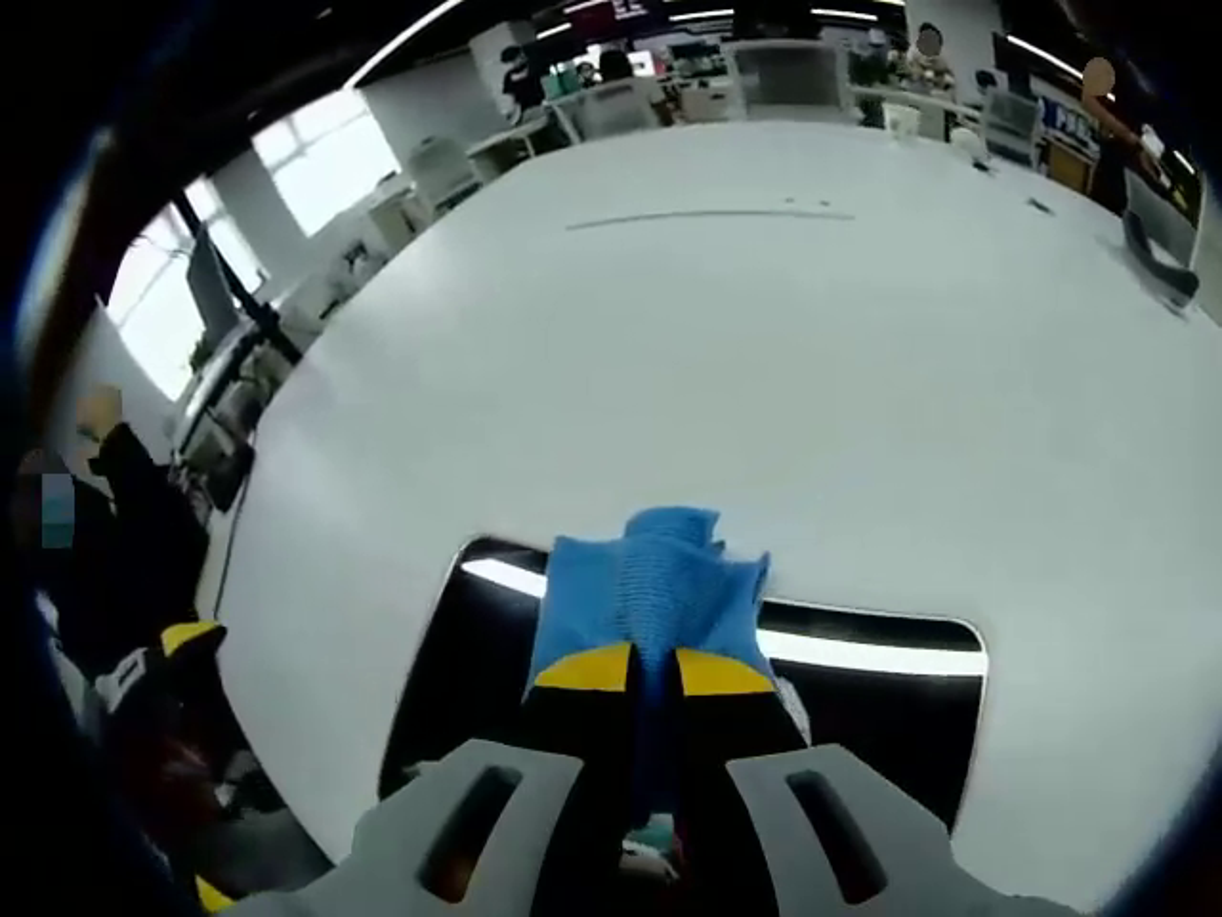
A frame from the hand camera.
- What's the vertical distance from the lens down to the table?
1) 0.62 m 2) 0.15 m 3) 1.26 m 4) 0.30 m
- 2
